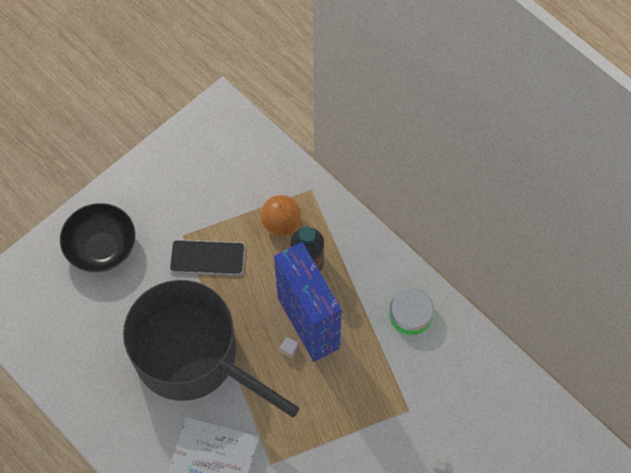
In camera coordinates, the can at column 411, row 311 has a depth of 2.28m.
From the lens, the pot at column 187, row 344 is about 2.29m away.
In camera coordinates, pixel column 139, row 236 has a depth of 2.38m.
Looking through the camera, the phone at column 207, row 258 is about 2.35m away.
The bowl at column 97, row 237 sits 2.38m from the camera.
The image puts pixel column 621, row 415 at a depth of 2.86m.
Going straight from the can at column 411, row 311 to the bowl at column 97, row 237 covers 0.63m.
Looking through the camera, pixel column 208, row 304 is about 2.29m away.
